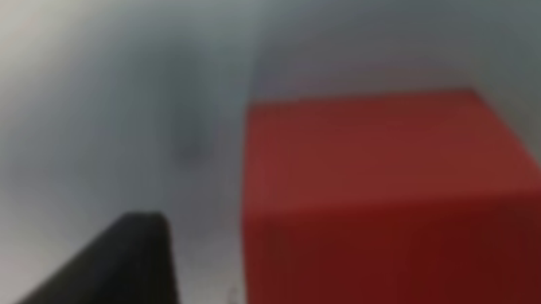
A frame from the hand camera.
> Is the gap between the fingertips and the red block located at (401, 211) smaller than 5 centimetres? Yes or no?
Yes
